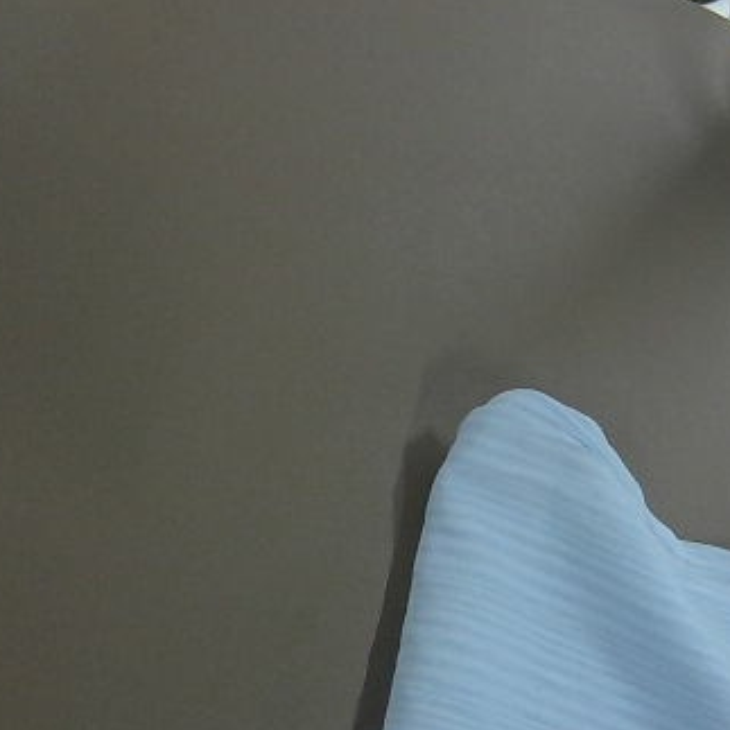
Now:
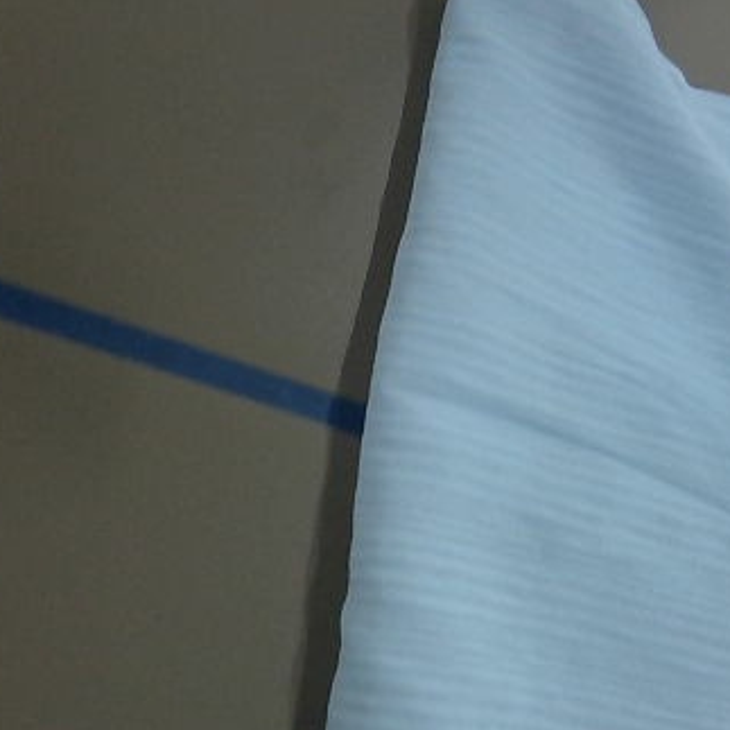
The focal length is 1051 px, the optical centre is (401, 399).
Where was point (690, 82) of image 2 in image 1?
[684, 538]
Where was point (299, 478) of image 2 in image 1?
out of view
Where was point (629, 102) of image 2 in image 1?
[621, 592]
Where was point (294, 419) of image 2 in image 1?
out of view
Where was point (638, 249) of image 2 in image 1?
out of view
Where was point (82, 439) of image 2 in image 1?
out of view
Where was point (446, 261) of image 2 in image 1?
out of view
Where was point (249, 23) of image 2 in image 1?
[214, 532]
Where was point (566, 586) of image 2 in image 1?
out of view
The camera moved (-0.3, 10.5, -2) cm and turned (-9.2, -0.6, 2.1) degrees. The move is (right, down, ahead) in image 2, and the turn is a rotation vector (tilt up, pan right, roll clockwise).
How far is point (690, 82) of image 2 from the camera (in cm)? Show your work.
In image 1: (684, 538)
Lens distortion: small
Without the rotation = (684, 538) rotated by (9.2, 0.6, -2.1) degrees = (695, 358)
Disparity in y = 358 - 82 = 276 px
Pixels from centre = 358 - 399 = -41 px
Depth = (focal length × move down - pixels from centre × move ahead) / disparity = (1051 × 10.5 - (-41) × (-2)) / 276 = (11035.5 - 82) / 276 = 10953.5 / 276 = 39.7 cm
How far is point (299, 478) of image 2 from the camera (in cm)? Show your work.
In image 1: out of view, so can't triangulate
Depth by eye ≈ 29.9 cm
